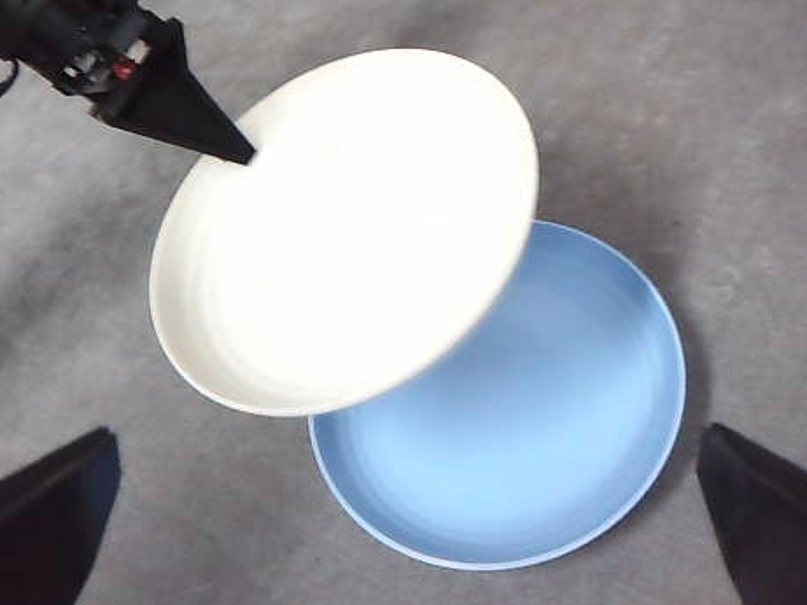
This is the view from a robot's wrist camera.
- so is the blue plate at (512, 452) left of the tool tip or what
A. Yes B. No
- B
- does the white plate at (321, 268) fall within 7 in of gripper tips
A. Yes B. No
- B
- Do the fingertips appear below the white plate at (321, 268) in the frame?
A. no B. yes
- B
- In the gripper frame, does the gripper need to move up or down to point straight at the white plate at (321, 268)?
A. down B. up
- A
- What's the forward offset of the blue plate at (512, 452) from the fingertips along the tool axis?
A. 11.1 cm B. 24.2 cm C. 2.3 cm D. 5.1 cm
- B
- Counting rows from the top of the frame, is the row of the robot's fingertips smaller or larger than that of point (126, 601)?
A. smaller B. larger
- A
